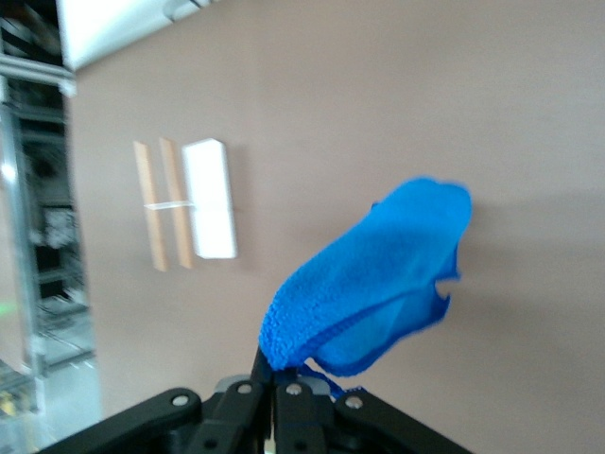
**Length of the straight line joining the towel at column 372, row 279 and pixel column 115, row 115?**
Estimated: 102.9 centimetres.

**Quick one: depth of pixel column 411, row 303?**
That's 15.7 centimetres.

